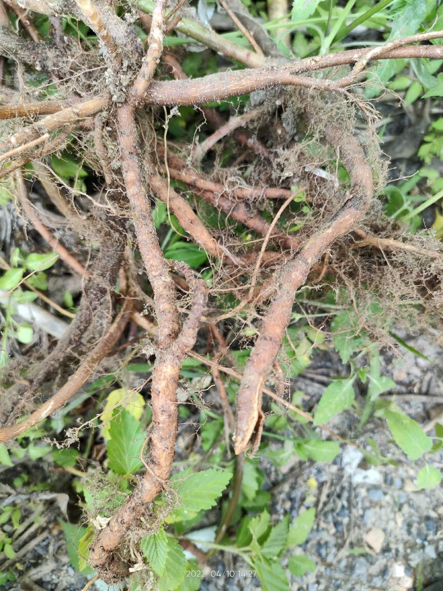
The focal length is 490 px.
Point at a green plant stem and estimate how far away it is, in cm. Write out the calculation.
Position in the image: (231, 501)
Edge pixels: (209, 558), (243, 451)
Span in the image = sqrt((243 - 209)**2 + (558 - 451)**2) = 112 px
Physical span ~ 9.7 cm
Distance from the camera = focal length * physical span / span in the image = 490 * 9.7 / 112 = 42.4 cm
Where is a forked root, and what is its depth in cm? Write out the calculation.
Position in the image: (295, 281)
Edge pixels: (235, 449), (360, 147)
Span in the image = sqrt((360 - 235)**2 + (449 - 147)**2) = 327 px
Physical span ~ 19.8 cm
Distance from the camera = focal length * physical span / span in the image = 490 * 19.8 / 327 = 29.7 cm
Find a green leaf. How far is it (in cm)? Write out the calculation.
Position in the image: (124, 443)
Edge pixels: (124, 410), (125, 473)
Span in the image = sqrt((125 - 124)**2 + (473 - 410)**2) = 63 px
Physical span ~ 4.6 cm
Distance from the camera = focal length * physical span / span in the image = 490 * 4.6 / 63 = 35.8 cm
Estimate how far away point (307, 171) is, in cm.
35.3
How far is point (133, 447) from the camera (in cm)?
35.9
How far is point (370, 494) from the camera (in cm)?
45.5
